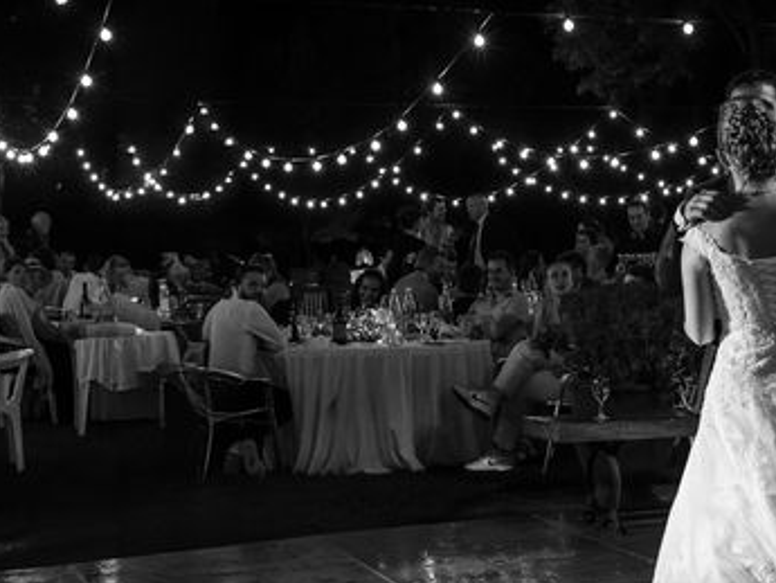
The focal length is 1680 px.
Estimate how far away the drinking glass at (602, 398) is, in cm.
766.8
